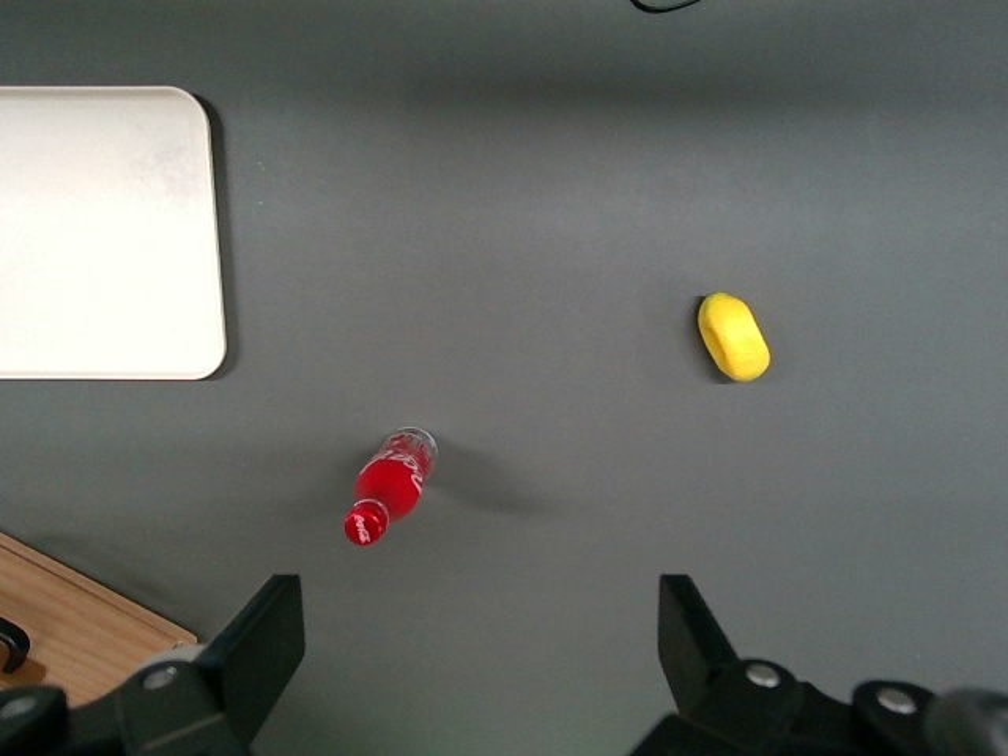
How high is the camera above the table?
58.5 cm
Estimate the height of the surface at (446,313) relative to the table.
0.0 cm
